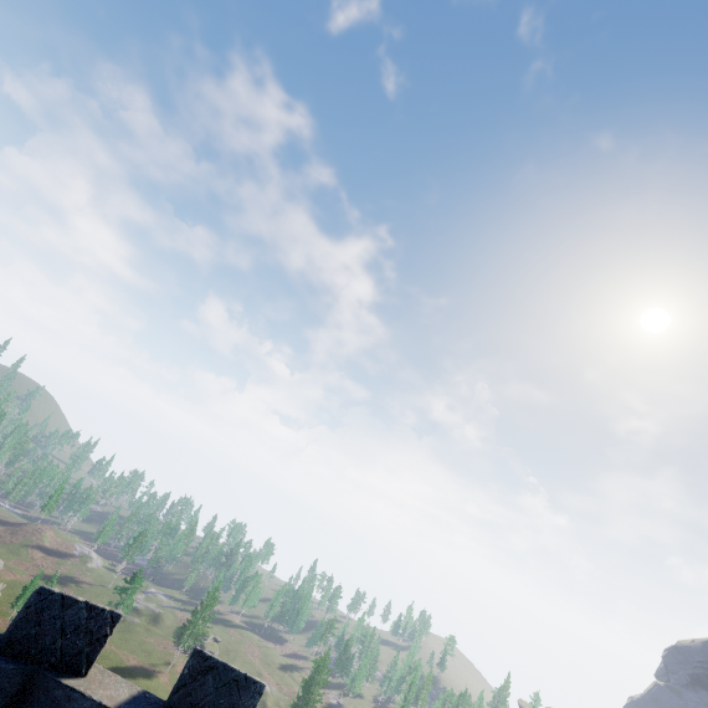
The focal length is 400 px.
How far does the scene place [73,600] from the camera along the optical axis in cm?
632

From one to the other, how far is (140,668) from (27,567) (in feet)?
113

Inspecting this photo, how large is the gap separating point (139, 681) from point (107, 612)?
255 feet

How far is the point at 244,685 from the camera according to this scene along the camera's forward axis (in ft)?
21.1

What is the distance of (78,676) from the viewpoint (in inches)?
243

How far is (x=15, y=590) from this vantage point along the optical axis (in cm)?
6835

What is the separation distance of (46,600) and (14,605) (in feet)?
259

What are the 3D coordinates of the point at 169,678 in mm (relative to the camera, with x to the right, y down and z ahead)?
(-31691, 55974, 66842)

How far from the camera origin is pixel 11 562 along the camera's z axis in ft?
252

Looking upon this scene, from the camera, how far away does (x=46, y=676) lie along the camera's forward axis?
589 centimetres

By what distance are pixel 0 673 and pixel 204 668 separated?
2.79 meters

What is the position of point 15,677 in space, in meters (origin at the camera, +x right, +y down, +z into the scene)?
(-4.96, 4.76, 5.72)

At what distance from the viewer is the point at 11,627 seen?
5.94 m

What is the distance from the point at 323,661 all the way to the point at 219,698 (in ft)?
271

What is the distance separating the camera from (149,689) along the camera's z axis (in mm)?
60280

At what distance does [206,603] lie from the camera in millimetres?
72149

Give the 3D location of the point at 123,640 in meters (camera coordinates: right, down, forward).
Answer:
(-41.35, 51.59, 70.04)

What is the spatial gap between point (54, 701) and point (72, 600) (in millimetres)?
1304
